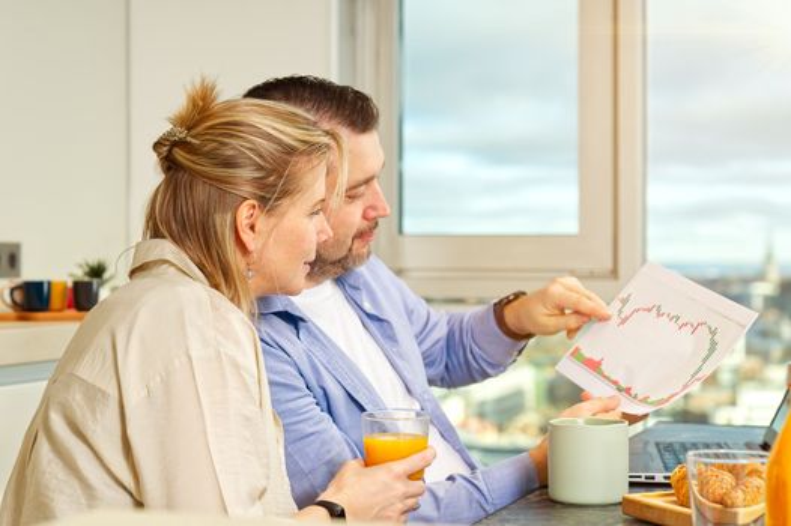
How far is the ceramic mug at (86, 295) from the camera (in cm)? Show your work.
Opposite edges: (85, 279), (85, 311)
True span ≈ 8.3 cm
Span in the image = 311 − 279 = 32 px
Focal length ≈ 1080 px
Distance from the camera = focal length × true span / span in the image = 1080 × 8.3 / 32 = 280.1 cm
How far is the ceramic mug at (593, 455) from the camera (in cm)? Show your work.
Opposite edges: (590, 416), (590, 506)
True span ≈ 12.2 cm
Span in the image = 506 − 416 = 90 px
Distance from the camera = focal length × true span / span in the image = 1080 × 12.2 / 90 = 146.4 cm
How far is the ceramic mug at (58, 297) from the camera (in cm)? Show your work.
Opposite edges: (59, 280), (57, 311)
True span ≈ 7.9 cm
Span in the image = √((59 − 57)² + (311 − 280)²) = 31 px
Distance from the camera = focal length × true span / span in the image = 1080 × 7.9 / 31 = 275.2 cm
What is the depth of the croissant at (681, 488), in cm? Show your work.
Opposite edges: (679, 464), (684, 507)
True span ≈ 5.5 cm
Span in the image = √((684 − 679)² + (507 − 464)²) = 43 px
Distance from the camera = focal length × true span / span in the image = 1080 × 5.5 / 43 = 138.1 cm
